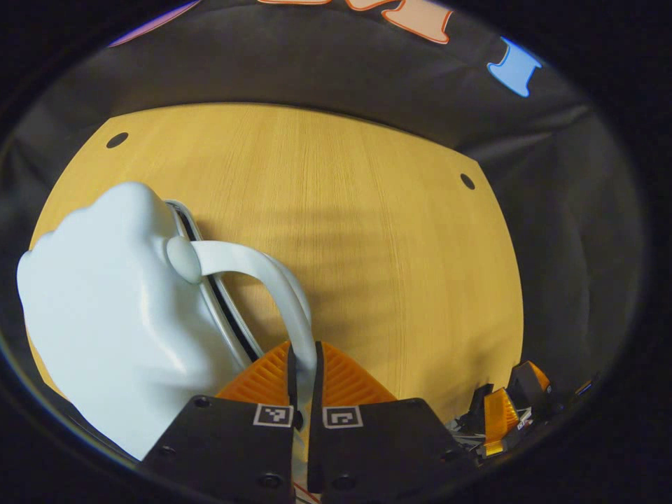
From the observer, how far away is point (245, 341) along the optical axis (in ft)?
0.507

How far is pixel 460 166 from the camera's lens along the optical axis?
49.9 centimetres

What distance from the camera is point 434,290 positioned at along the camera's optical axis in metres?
0.327

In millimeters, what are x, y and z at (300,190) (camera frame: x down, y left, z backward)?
(-101, 49, -309)

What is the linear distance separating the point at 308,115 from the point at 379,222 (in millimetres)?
297

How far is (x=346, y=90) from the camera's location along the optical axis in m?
0.336

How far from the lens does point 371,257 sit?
30.8 centimetres

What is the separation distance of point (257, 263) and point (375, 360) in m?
0.224

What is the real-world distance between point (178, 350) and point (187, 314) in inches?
1.14

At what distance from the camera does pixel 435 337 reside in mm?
301

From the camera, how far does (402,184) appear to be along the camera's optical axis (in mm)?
383

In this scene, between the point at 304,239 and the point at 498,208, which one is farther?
the point at 498,208

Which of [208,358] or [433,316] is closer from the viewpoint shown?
[208,358]

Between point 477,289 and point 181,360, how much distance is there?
453 mm

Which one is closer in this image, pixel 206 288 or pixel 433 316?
pixel 206 288

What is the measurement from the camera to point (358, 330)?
268mm

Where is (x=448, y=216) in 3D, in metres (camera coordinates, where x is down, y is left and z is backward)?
(-0.079, -0.223, -0.399)
